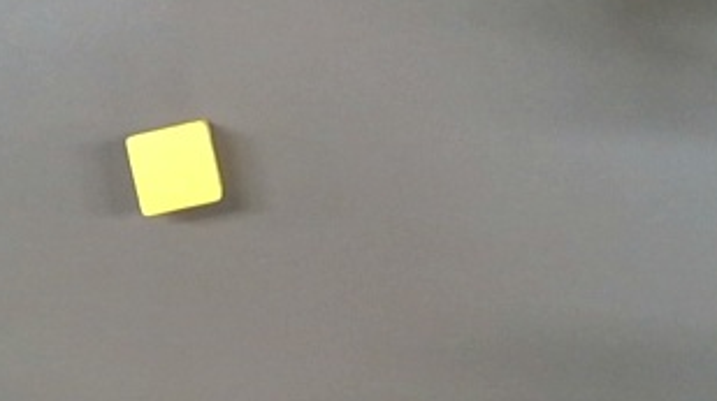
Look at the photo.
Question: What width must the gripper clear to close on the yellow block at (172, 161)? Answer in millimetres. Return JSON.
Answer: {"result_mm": 50}

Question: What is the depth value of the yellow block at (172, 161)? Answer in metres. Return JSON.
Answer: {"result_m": 0.539}

